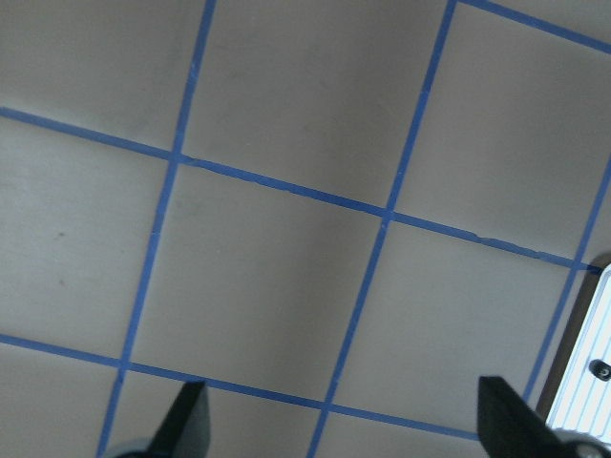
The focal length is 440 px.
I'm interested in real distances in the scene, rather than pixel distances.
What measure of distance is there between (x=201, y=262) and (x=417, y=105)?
28.8 cm

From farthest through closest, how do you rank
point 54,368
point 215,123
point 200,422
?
point 54,368 → point 215,123 → point 200,422

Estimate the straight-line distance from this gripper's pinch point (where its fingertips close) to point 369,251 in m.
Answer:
0.35

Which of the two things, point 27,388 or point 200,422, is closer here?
point 200,422

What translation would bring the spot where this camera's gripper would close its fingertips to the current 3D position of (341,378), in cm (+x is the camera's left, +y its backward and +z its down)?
(-2.8, -36.3, 11.8)

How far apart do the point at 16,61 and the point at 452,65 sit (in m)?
0.44

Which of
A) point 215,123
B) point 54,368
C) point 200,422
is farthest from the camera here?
point 54,368

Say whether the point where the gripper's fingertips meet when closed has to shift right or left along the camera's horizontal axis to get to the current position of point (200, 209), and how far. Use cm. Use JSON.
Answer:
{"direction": "left", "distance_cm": 12.6}

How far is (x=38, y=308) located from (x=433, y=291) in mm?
439

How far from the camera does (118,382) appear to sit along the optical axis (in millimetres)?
501

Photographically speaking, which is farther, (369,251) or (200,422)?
(369,251)

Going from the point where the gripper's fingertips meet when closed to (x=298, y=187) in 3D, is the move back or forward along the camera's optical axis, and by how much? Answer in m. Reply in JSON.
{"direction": "forward", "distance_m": 0.320}

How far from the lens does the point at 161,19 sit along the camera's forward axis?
0.44 metres

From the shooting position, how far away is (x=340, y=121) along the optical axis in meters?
0.47

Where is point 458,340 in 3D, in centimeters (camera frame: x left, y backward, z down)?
(-18.0, -52.9, 13.2)

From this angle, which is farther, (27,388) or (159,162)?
(27,388)

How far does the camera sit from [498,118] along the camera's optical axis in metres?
0.49

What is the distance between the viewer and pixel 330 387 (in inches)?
20.64

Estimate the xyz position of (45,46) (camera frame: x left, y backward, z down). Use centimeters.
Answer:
(25.8, -43.5, -18.0)

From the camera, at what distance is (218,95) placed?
457 mm

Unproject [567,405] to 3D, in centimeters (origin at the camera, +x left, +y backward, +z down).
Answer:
(-32.7, -55.5, 22.3)

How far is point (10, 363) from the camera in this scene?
48.7 cm

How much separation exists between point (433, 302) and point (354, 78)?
26.8 centimetres

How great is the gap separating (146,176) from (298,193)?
0.16m

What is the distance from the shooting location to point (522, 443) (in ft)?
0.38

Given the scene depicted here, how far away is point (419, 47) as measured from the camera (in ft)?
1.53

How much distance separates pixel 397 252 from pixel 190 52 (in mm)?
305
